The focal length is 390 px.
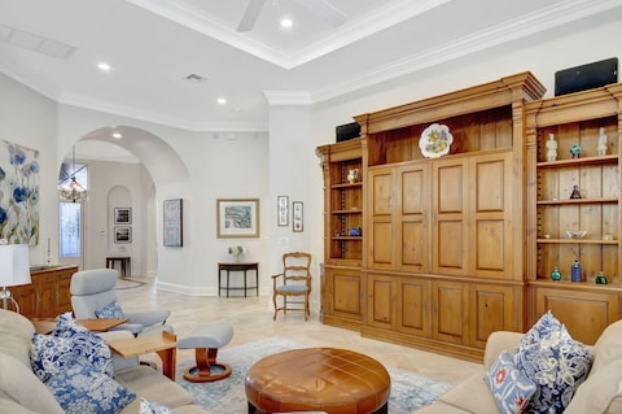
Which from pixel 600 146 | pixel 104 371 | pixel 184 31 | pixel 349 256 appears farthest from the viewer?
pixel 349 256

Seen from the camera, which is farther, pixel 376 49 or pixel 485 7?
pixel 376 49

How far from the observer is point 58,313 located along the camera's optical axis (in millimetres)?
5351

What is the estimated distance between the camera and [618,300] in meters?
3.29

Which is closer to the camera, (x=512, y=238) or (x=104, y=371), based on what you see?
(x=104, y=371)

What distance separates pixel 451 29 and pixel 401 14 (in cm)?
60

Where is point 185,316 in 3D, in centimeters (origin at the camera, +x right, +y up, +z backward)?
(-198, -173, -614)

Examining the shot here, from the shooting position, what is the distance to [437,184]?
441 centimetres

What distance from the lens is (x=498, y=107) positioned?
4153 mm

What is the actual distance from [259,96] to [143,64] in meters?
1.85

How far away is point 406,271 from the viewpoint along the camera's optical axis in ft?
15.1

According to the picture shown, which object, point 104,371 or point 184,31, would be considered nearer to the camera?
point 104,371

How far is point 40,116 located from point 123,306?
3337mm

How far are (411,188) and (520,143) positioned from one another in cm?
124

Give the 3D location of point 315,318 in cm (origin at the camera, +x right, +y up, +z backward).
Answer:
(7, -172, -593)

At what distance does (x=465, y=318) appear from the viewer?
407cm

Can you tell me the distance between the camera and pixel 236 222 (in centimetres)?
818

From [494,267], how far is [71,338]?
365cm

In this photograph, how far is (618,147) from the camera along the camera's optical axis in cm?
344

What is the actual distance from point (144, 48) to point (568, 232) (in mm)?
5090

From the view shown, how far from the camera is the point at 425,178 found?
451cm

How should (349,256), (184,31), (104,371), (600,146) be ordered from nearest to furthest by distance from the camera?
(104,371) → (600,146) → (184,31) → (349,256)

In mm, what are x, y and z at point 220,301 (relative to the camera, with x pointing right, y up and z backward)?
(-1697, -1793, -7326)
